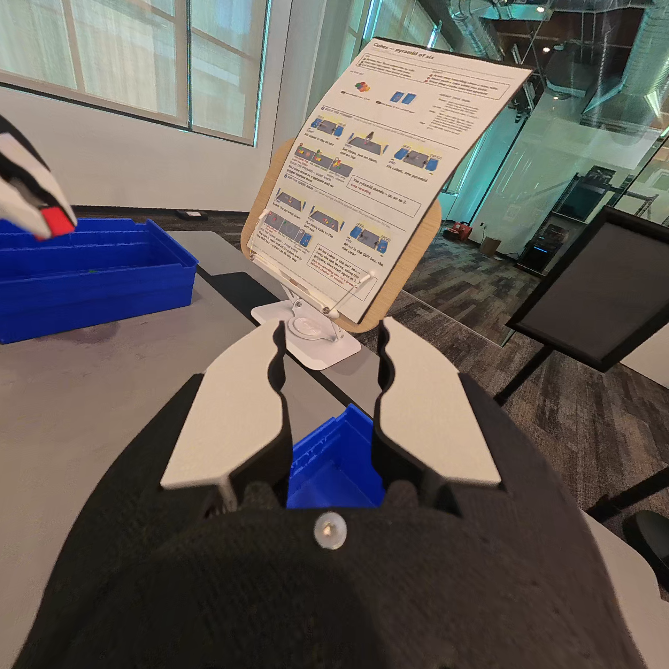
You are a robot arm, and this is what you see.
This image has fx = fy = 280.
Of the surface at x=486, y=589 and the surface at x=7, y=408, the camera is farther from the surface at x=7, y=408.
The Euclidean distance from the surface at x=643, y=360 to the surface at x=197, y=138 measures 5.06 m.
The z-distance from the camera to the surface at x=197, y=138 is 2.70 m.
